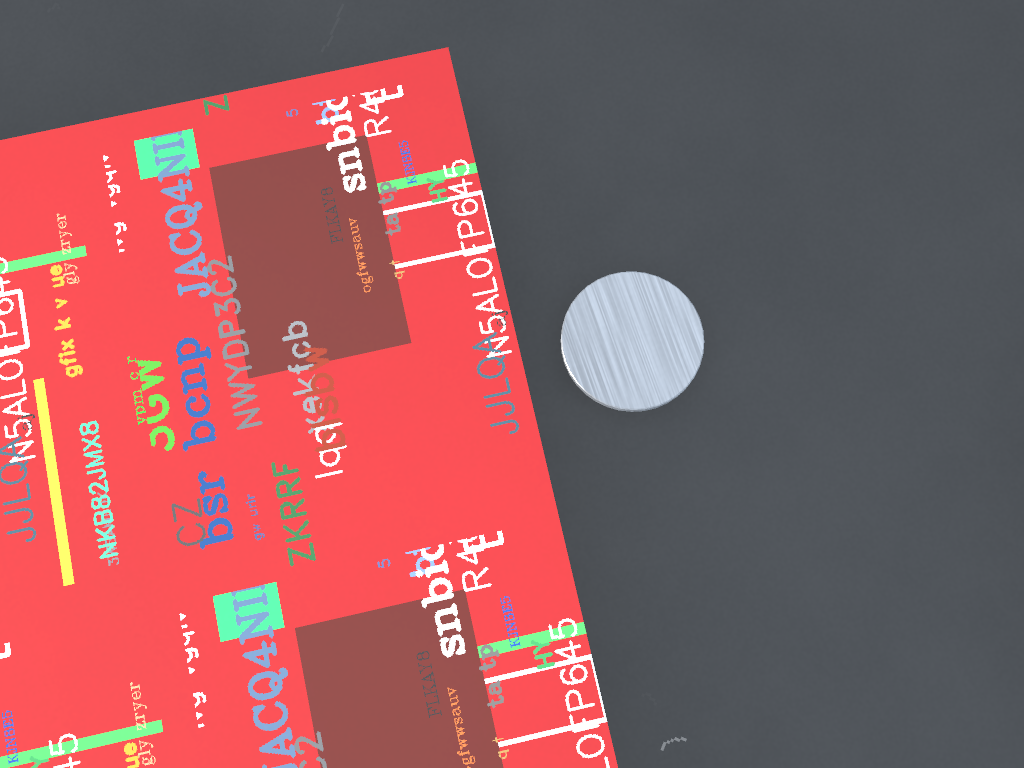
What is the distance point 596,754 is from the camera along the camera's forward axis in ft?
0.647

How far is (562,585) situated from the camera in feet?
0.666

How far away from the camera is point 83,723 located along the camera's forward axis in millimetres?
198

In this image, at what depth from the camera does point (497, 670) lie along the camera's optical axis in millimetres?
200

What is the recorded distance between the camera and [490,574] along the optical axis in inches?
8.01

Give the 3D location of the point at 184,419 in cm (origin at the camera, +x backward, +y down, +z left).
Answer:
(-20.9, 0.6, 5.4)

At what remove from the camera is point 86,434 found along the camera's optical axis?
0.208 metres

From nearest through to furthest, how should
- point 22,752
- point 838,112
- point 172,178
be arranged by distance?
point 22,752, point 172,178, point 838,112

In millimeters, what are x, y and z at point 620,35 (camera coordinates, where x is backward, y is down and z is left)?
(-244, -67, -21)

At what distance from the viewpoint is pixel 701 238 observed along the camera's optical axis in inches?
9.25

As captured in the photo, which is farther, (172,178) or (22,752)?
(172,178)

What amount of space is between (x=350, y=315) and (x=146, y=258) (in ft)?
0.119

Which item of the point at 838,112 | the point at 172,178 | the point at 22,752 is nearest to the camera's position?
the point at 22,752

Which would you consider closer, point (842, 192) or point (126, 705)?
point (126, 705)

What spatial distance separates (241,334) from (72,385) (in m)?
0.029

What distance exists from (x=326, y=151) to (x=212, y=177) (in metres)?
0.020

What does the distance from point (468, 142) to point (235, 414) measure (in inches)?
2.40

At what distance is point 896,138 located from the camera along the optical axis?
0.785 feet

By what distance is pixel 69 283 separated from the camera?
214 mm

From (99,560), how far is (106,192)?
0.063m

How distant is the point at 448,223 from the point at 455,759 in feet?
0.287

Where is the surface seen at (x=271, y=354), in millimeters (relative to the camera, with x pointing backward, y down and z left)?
(-211, -5, 40)

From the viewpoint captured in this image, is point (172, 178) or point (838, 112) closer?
point (172, 178)
